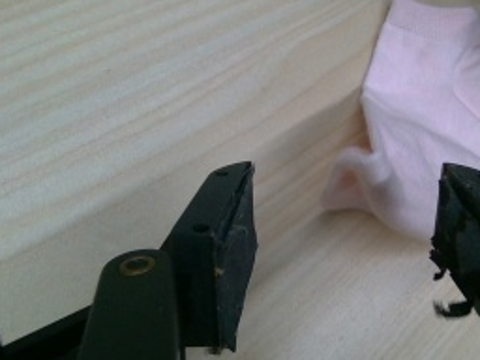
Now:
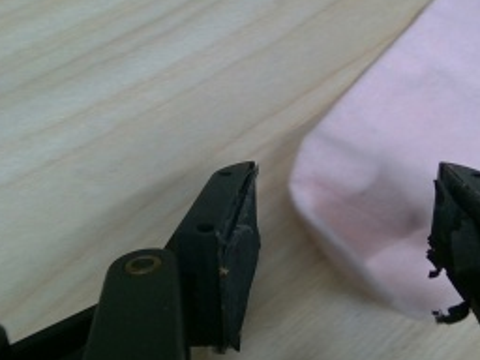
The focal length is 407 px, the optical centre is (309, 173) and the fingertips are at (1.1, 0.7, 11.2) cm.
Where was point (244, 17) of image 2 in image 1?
[236, 102]
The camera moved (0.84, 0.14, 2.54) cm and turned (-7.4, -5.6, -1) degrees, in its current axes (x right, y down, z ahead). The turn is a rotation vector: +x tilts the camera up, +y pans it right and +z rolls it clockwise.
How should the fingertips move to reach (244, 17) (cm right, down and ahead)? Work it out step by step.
In image 1: (236, 102)
Lens distortion: small
Without the rotation = (236, 102) rotated by (7.4, 5.6, 1) degrees = (277, 47)
Shift in x = 277 - 244 = 33 px
Pixels from centre = 277 - 309 = -32 px
Depth = (focal length × move right - pixels from centre × move ahead) / shift = (407 × 0.84 - (-32) × 2.54) / 33 = (341.88 - (-81.28)) / 33 = 423.16 / 33 = 12.8 cm
Right of the camera = (x - centre x) × depth / focal length = (244 - 309) × 12.8 / 407 = -2.0 cm
Down from the camera = (y - centre y) × depth / focal length = (17 - 173) × 12.8 / 407 = -4.9 cm
Offset = (right, down, depth) - fingertips = (-2.0, -4.9, 12.8) - (1.1, 0.7, 11.2) = (-3.1, -5.6, 1.6) cm
Would the fingertips close on that exact spot? no
